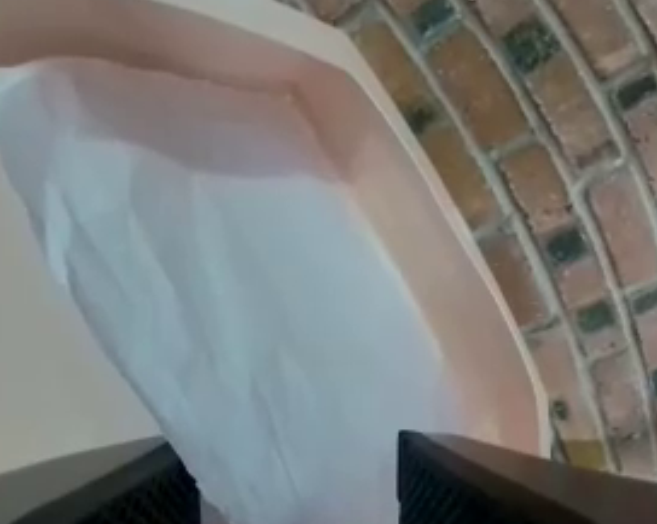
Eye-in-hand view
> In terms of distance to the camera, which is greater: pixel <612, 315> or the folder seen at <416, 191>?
pixel <612, 315>
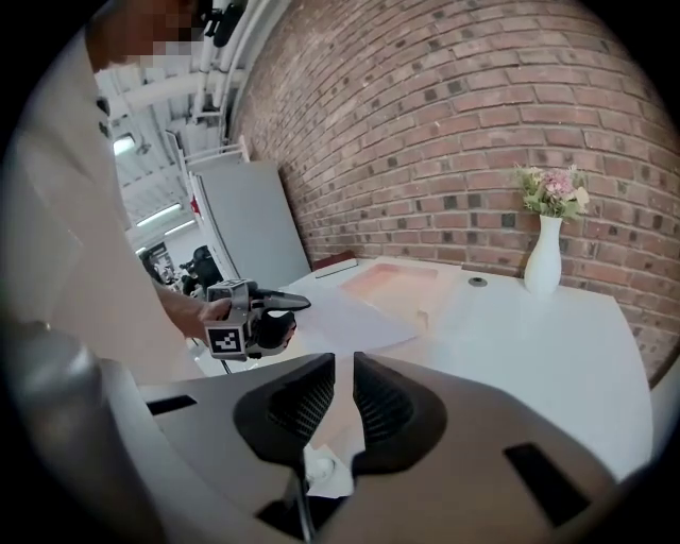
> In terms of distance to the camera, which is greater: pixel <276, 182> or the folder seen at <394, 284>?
pixel <276, 182>
